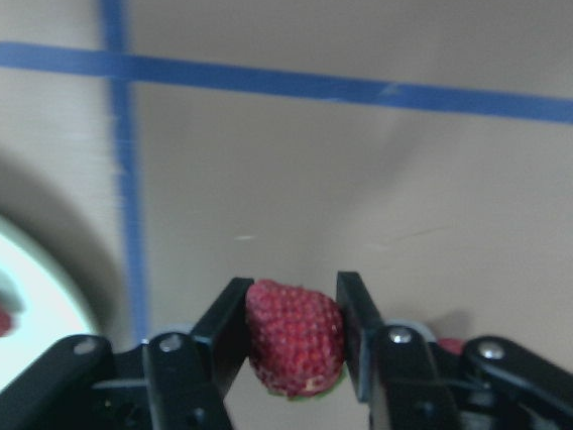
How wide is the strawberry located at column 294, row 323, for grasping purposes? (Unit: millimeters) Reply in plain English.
Approximately 25 millimetres.

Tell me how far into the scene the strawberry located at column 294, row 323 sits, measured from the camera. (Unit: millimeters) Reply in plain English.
Roughly 125 millimetres.

